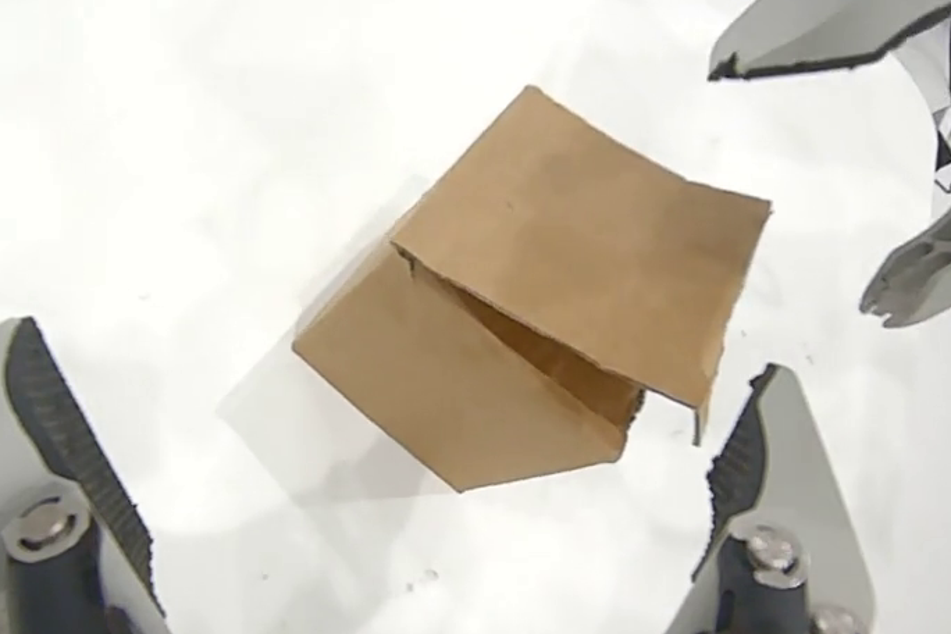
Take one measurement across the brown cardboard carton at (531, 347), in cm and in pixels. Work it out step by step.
Physical span ~ 11.9 cm
Edge pixels: (426, 464), (683, 178)
Span in the image = sqrt((683 - 426)**2 + (464 - 178)**2) = 385 px
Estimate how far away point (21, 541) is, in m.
0.070
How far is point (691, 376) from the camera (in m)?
0.144
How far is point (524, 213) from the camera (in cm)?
16.9
